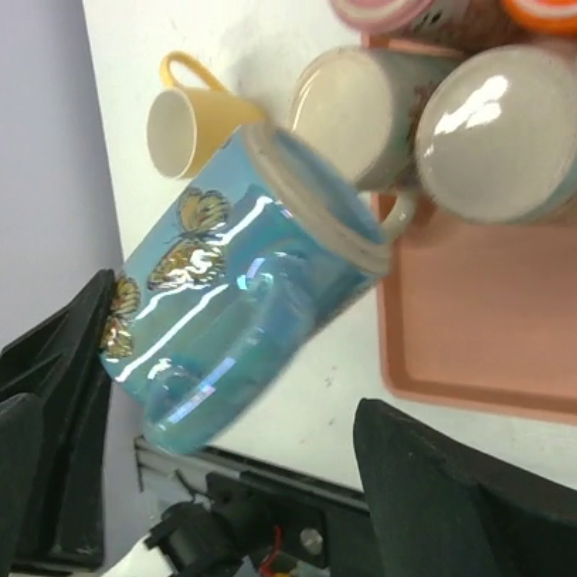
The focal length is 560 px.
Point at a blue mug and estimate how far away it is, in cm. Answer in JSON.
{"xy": [270, 244], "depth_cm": 19.4}
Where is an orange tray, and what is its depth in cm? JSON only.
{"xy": [530, 319], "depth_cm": 38.0}
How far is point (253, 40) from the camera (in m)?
0.539
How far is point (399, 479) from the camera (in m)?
0.114
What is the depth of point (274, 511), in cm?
64.2
